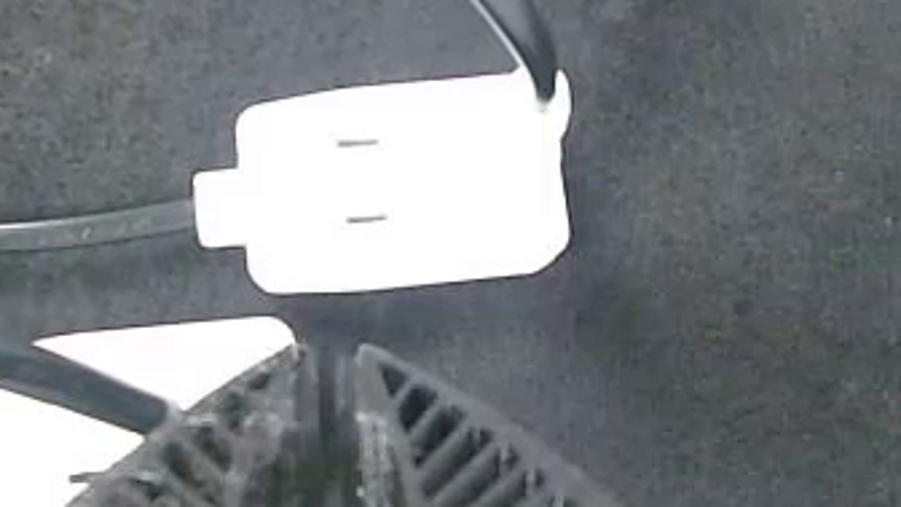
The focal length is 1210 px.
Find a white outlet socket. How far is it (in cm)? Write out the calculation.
Pixel: (387, 194)
Opposite edges: (194, 204), (562, 171)
Size in the image = √((562 - 194)² + (204 - 171)²) = 369 px
Real size ≈ 5.6 cm
Depth = focal length × real size / size in the image = 1210 × 5.6 / 369 = 18.4 cm
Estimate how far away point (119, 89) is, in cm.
19.7
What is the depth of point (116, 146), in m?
0.20
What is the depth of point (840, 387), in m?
0.20
